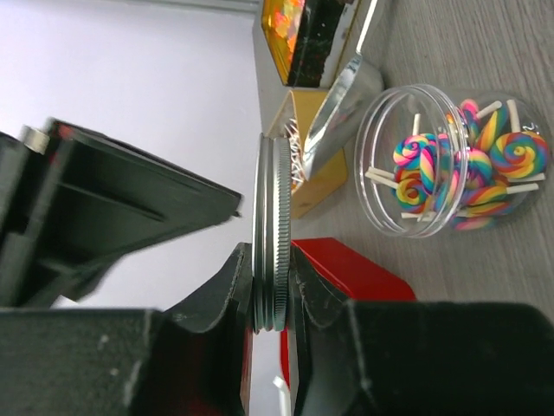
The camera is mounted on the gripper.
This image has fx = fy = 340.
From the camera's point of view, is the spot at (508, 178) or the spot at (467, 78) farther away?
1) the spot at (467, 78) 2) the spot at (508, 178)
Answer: 1) the spot at (467, 78)
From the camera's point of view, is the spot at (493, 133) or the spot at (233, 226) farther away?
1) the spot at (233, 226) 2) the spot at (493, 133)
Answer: 1) the spot at (233, 226)
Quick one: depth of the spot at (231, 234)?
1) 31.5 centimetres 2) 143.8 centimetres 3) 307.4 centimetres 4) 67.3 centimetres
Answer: 4) 67.3 centimetres
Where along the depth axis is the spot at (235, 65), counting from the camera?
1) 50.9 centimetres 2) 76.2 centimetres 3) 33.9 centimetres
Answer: 2) 76.2 centimetres
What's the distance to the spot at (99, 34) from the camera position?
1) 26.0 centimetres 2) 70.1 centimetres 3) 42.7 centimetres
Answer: 2) 70.1 centimetres
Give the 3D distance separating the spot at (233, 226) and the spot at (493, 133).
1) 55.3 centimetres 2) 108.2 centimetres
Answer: 1) 55.3 centimetres
